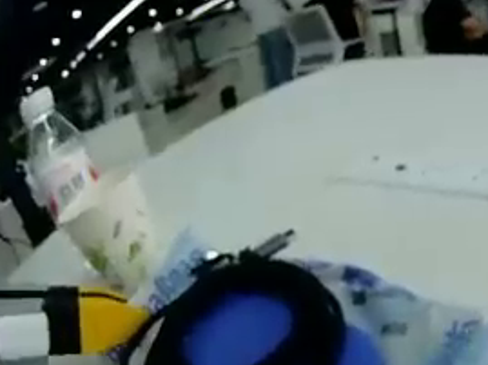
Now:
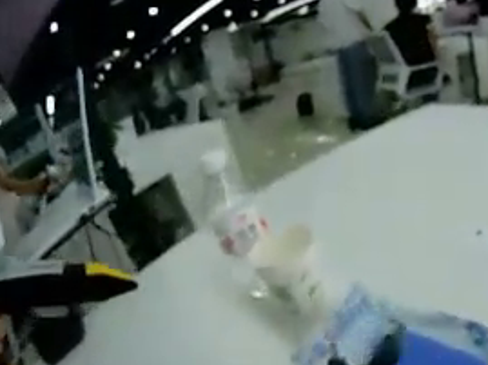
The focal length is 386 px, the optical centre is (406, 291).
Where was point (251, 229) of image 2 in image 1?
[75, 181]
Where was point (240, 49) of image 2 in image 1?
[166, 50]
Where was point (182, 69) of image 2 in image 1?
[109, 75]
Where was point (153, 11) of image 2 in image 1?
[76, 15]
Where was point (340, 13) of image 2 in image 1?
out of view
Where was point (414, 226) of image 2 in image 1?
[295, 165]
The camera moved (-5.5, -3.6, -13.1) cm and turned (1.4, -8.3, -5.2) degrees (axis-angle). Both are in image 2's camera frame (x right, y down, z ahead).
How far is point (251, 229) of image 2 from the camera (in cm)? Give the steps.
Match in image 1: (75, 181)
Lens distortion: too large to triangulate
Estimated depth: about 38.4 cm
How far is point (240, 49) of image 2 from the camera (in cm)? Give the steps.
Match in image 1: (166, 50)
Lens distortion: too large to triangulate
Estimated depth: about 419.8 cm
